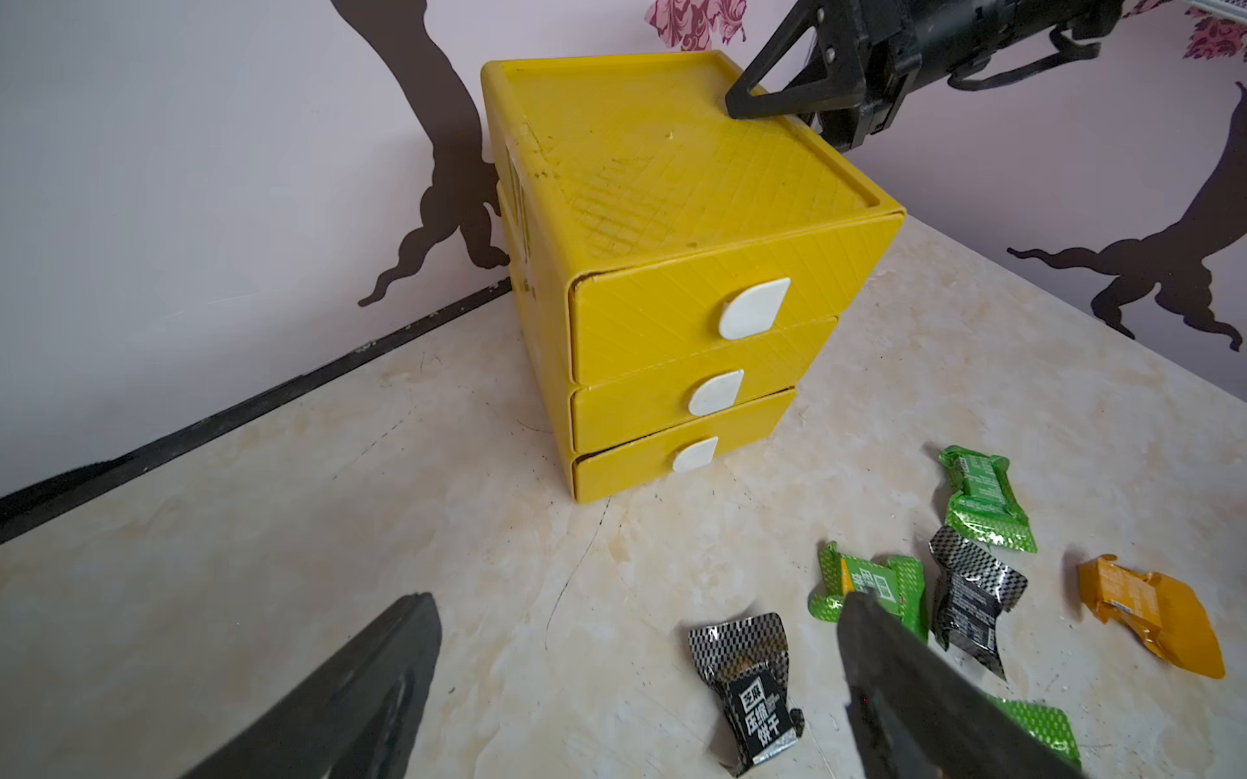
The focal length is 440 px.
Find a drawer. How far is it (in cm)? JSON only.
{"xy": [608, 472], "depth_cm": 31.7}
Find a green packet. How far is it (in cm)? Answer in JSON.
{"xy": [984, 512], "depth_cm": 36.8}
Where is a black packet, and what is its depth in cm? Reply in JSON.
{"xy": [981, 588], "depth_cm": 32.5}
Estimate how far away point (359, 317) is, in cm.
42.5
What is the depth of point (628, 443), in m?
0.299
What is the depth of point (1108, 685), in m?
0.311
